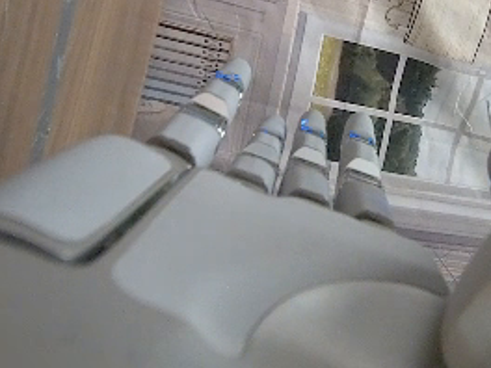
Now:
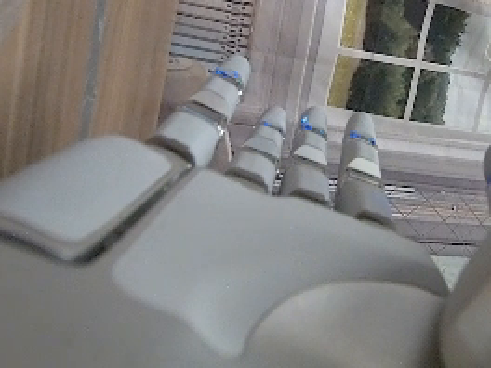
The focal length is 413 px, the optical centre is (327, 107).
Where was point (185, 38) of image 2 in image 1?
[158, 81]
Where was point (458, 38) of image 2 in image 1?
[429, 91]
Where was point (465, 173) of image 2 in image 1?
[439, 227]
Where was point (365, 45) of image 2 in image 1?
[338, 95]
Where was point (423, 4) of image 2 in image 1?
[395, 58]
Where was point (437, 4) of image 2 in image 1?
[409, 58]
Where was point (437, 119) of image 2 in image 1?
[410, 171]
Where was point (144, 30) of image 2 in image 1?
[111, 71]
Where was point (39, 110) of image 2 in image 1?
out of view
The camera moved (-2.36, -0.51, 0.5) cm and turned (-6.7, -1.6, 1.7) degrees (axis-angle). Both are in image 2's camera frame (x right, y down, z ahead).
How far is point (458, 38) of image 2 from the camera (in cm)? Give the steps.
In image 1: (429, 91)
Lens distortion: small
Without the rotation = (429, 91) rotated by (6.7, 1.6, -1.7) degrees = (441, 39)
Parallax in x = 441 − 458 = -17 px
Pixels from centre = 441 − 327 = 114 px
Depth = (focal length × move right − pixels from centre × move ahead) ÷ parallax = (413 × (-2.36) − 114 × 0.5) ÷ (-17) = (-974.68 − 57) ÷ (-17) = -1031.68 ÷ (-17) = 60.7 cm
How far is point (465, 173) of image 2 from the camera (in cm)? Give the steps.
In image 1: (439, 227)
Lens distortion: small, but non-square pixels can throw off triangulation
Estimated depth ≈ 67.2 cm
